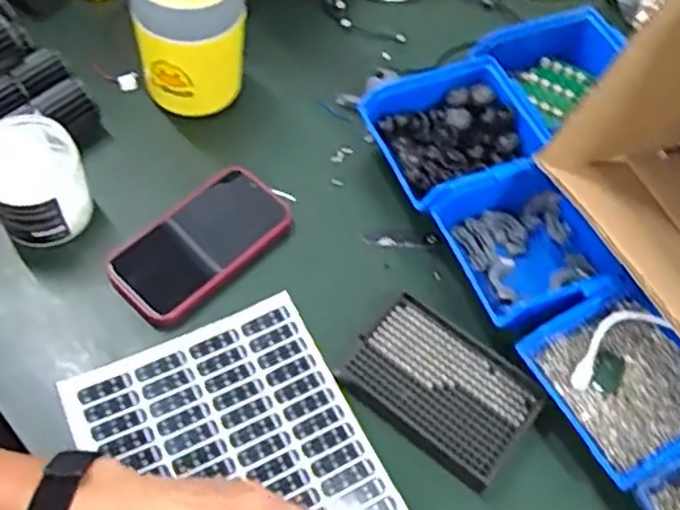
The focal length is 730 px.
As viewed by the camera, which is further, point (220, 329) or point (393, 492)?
point (220, 329)

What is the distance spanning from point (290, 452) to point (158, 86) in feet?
1.14

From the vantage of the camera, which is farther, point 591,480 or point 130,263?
point 130,263

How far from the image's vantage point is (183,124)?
2.267ft

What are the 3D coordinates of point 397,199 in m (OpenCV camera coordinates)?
(0.051, -0.050, 0.656)

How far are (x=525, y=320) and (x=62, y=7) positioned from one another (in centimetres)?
55.3

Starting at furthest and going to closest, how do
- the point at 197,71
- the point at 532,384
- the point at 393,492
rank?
the point at 197,71 → the point at 532,384 → the point at 393,492

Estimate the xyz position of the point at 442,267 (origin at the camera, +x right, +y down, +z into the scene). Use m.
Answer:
(0.086, 0.011, 0.625)

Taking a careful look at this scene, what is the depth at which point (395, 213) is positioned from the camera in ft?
2.12

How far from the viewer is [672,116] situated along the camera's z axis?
1.994 ft

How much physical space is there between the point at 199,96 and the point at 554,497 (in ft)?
1.46

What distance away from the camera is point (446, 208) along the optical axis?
1.966 feet

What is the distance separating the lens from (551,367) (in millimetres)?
557

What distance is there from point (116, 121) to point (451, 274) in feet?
1.13

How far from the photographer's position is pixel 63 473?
404 mm

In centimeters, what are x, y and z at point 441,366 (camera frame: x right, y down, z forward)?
(7.7, 8.5, 56.4)

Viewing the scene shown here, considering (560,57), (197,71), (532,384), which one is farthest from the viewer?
(560,57)

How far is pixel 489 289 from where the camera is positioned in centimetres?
60.6

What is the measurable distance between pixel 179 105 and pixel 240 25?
10.4 centimetres

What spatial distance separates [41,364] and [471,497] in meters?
0.33

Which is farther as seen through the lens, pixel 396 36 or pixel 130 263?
pixel 396 36

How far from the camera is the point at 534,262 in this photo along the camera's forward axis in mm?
638

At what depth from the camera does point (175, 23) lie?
59.9 centimetres
